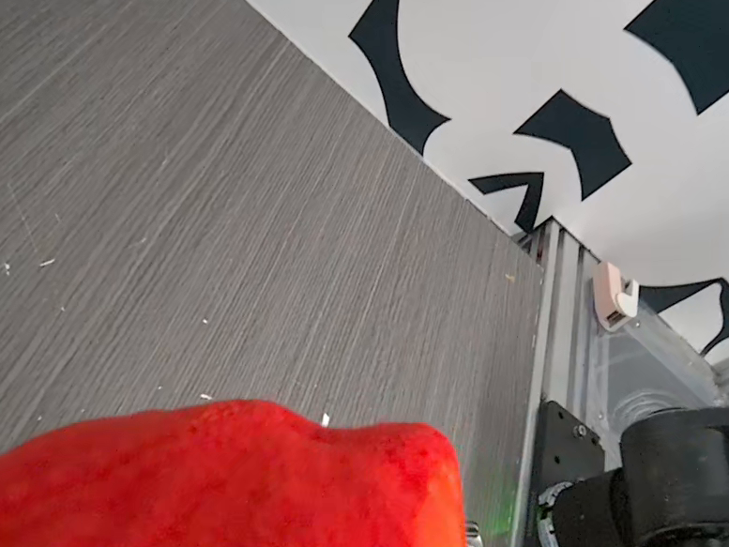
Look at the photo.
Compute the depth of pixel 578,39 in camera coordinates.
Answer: Depth: 53.9 cm.
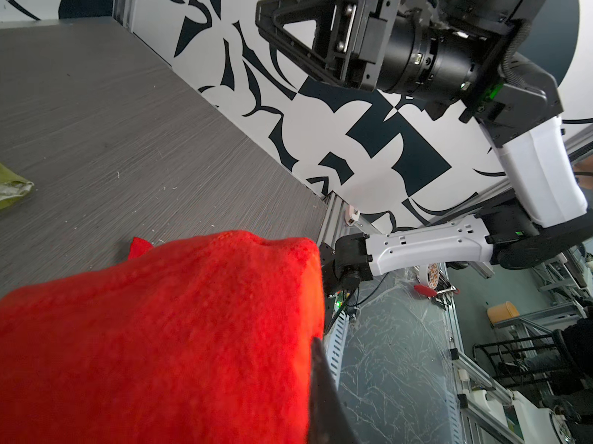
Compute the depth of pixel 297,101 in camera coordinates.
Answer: Depth: 66.4 cm.
